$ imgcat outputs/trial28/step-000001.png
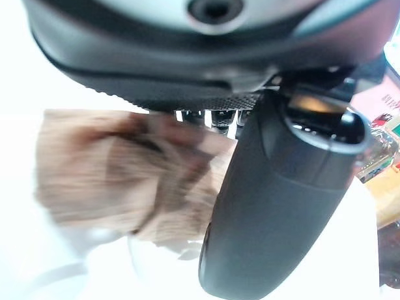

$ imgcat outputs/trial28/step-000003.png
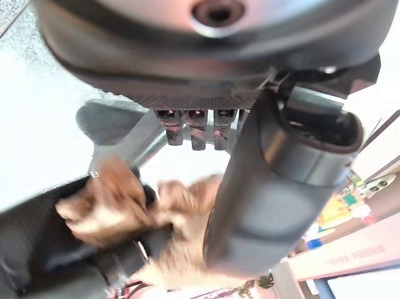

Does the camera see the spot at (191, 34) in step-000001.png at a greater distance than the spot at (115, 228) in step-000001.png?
No
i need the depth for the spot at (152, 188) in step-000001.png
11.7 cm
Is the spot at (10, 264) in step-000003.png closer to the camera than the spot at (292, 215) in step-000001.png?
No
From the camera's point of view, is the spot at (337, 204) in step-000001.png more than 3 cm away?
Yes
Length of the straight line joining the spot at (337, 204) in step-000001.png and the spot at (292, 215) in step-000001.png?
1.4 cm
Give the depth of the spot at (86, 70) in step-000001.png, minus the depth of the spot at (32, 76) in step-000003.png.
-45.3 cm
